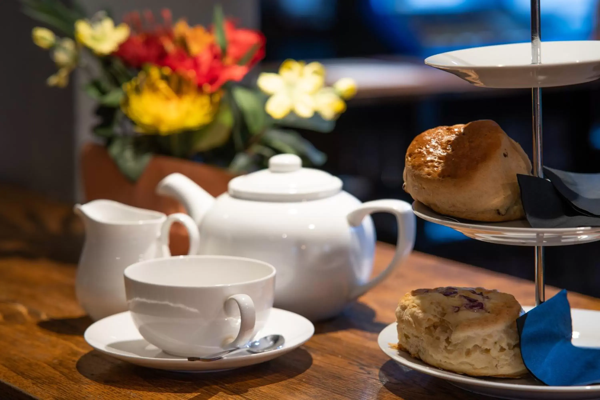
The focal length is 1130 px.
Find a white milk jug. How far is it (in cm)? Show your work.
Position in the image: (120, 250)
Opposite edges: (78, 299), (153, 211)
Size in the image = √((153 − 78)² + (299 − 211)²) = 116 px
Real size ≈ 9.0 cm
Distance from the camera = focal length × real size ÷ size in the image = 1130 × 9.0 ÷ 116 = 87.7 cm
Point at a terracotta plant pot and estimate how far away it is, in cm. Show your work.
Position in the image: (144, 186)
Opposite edges: (82, 172), (226, 190)
Size in the image = √((226 − 82)² + (190 − 172)²) = 145 px
Real size ≈ 13.8 cm
Distance from the camera = focal length × real size ÷ size in the image = 1130 × 13.8 ÷ 145 = 107.5 cm
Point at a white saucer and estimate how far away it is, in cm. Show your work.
Position in the image: (152, 357)
Opposite edges: (90, 344), (312, 335)
Size in the image = √((312 − 90)² + (344 − 335)²) = 222 px
Real size ≈ 15.9 cm
Distance from the camera = focal length × real size ÷ size in the image = 1130 × 15.9 ÷ 222 = 80.9 cm
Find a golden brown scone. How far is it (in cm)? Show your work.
Position in the image: (462, 330)
Opposite edges: (396, 313), (518, 345)
Size in the image = √((518 − 396)² + (345 − 313)²) = 126 px
Real size ≈ 8.1 cm
Distance from the camera = focal length × real size ÷ size in the image = 1130 × 8.1 ÷ 126 = 72.6 cm
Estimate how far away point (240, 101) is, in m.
1.119
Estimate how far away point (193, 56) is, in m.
1.080
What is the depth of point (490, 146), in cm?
72.3
